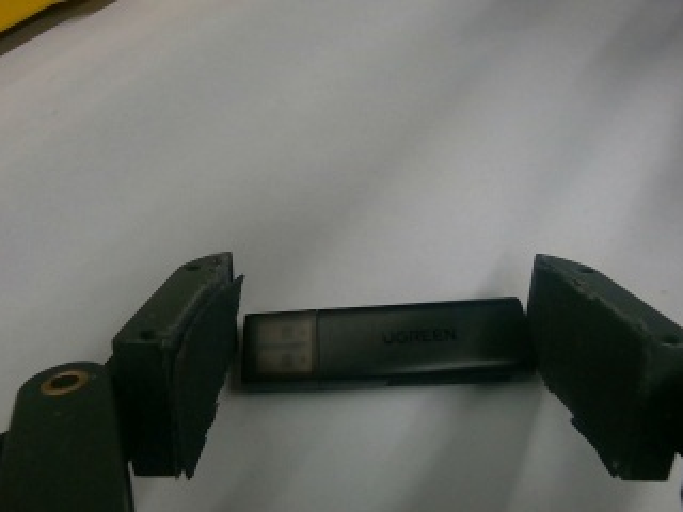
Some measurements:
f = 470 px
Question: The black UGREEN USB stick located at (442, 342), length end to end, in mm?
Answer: Around 59 millimeters.

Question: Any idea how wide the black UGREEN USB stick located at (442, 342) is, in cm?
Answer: Around 1.7 centimeters.

